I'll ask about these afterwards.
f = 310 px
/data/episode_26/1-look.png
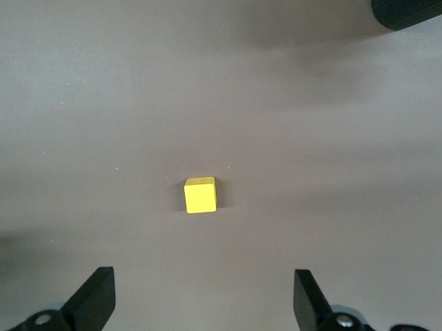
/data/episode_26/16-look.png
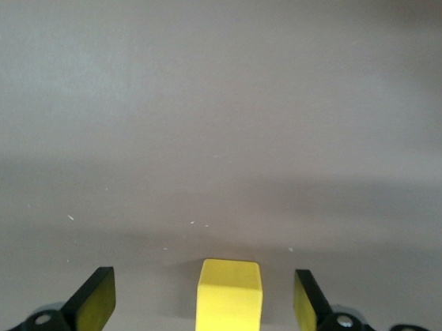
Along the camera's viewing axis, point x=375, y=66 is 25.0 cm out.
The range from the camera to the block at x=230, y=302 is 22.4 cm.
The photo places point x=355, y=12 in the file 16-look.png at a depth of 24.6 cm.
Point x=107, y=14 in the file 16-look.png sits 25.5 cm from the camera.
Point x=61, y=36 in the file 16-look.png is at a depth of 25.9 cm.
